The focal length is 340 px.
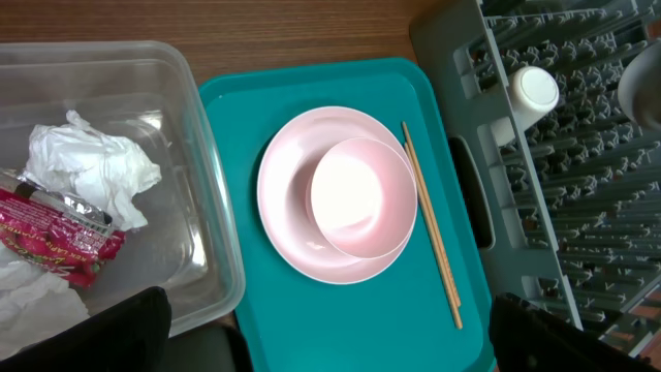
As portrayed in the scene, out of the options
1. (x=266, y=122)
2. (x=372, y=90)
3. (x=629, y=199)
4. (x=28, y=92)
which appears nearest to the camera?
(x=28, y=92)

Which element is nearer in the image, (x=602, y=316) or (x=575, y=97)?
(x=602, y=316)

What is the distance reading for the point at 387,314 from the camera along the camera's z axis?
37.9cm

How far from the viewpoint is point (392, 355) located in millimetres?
374

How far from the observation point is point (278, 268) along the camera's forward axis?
33.5 cm

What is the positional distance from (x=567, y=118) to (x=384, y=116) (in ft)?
1.10

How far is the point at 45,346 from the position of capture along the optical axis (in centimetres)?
6.1

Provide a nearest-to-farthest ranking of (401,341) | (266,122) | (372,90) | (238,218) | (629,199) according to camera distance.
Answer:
(238,218) < (266,122) < (401,341) < (372,90) < (629,199)

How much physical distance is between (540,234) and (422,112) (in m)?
0.20

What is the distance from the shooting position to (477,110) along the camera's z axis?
0.40 meters

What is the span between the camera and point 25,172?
217mm

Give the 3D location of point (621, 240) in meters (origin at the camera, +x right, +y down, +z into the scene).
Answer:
(0.408, 0.075, 0.467)

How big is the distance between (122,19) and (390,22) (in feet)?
1.02

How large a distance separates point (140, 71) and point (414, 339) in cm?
38.0

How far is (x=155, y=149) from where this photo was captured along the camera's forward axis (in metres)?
0.30

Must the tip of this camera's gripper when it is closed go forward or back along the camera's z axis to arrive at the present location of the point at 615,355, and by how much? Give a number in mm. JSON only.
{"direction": "back", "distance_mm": 35}

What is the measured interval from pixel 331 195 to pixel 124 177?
0.625ft

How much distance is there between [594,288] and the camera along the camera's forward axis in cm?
47.3

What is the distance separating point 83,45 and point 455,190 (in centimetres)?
39.7

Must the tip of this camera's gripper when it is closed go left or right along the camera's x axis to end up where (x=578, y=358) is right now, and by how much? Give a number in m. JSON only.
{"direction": "right", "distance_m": 0.048}

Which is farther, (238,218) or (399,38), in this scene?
(399,38)

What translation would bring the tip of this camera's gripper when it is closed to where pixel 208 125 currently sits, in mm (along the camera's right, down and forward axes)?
(-83, -75, 132)

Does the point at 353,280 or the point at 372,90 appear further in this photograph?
the point at 372,90

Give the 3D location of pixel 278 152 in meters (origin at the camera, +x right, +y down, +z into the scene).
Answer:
(-0.053, -0.034, 0.336)

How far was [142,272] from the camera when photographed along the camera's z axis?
28.4cm

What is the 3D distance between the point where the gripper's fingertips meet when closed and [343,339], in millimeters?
288

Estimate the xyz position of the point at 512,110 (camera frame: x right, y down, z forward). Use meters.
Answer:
(0.200, -0.085, 0.368)
